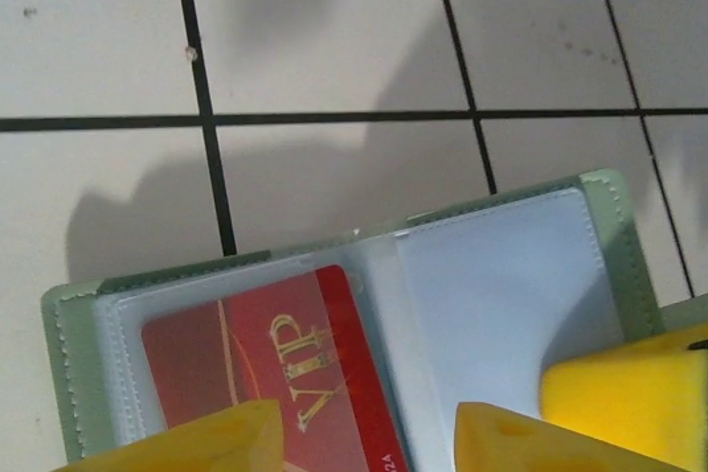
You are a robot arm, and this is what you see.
I want to know the distance between the gripper fingertips and the red credit card at x=286, y=340.
Answer:
Roughly 0.045 metres.
